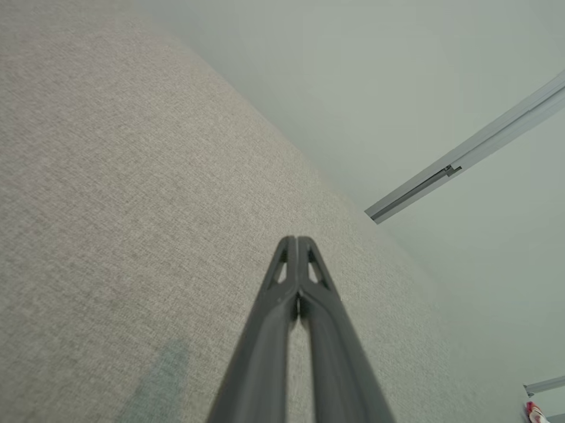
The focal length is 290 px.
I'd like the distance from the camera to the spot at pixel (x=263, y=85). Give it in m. 0.650
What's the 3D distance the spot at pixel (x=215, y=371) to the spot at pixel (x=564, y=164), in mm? 841
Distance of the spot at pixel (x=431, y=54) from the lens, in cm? 55.5
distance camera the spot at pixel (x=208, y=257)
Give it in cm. 19.3
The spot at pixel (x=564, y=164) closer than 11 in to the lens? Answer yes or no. no
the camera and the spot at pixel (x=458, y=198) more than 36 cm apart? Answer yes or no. yes
